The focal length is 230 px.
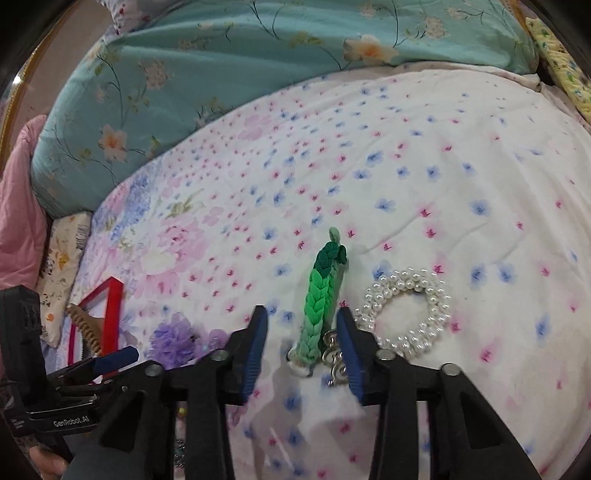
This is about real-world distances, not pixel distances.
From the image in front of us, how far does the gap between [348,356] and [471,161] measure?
7.58 inches

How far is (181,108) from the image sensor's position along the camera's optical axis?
0.331 metres

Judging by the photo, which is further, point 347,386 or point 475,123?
point 475,123

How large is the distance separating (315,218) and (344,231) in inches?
1.33

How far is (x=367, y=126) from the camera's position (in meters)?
0.237

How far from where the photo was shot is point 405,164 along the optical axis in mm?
182

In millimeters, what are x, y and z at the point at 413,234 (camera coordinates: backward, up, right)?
(-148, 13, 81)

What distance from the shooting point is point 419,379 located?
6.6cm

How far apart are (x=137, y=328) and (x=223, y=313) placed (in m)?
0.157

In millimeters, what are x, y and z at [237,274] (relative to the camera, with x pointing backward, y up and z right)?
(-211, -20, -59)

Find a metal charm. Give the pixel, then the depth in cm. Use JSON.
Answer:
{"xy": [332, 360], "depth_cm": 12.7}

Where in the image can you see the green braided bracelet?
(320,307)

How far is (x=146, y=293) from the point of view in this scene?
250 mm

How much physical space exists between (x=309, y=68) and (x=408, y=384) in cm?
45.0

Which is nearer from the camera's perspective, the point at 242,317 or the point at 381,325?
the point at 381,325

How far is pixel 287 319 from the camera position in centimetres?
15.8

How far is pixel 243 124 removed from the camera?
1.135 ft

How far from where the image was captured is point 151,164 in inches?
15.08

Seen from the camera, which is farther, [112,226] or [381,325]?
[112,226]

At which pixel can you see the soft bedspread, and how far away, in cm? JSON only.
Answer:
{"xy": [443, 166], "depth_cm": 16.0}
